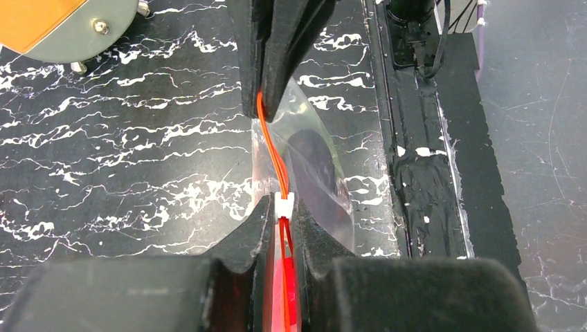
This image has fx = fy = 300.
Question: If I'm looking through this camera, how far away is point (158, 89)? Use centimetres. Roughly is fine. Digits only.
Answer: 49

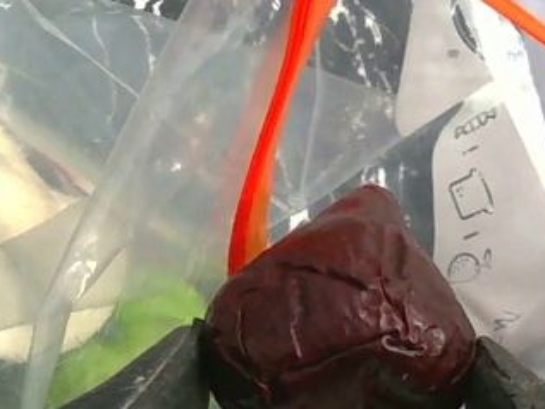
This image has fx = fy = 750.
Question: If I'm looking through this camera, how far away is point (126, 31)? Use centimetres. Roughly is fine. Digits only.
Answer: 38

